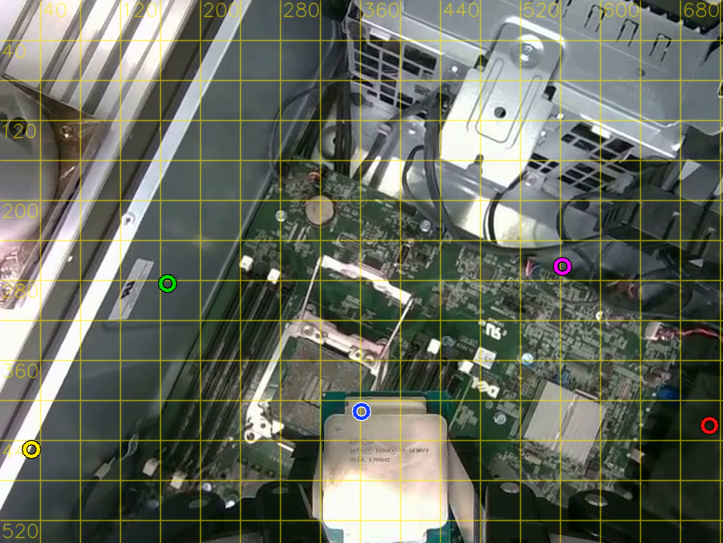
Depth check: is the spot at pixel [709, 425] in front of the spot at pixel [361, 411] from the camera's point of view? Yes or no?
no
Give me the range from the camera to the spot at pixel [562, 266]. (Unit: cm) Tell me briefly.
I'd say 32.6 cm.
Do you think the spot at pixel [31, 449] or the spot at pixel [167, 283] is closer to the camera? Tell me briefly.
The nearer one is the spot at pixel [31, 449].
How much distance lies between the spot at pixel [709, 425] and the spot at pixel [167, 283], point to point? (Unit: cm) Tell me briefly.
My estimate is 31.3 cm.
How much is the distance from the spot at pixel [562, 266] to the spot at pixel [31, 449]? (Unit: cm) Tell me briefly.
That's roughly 31.8 cm.
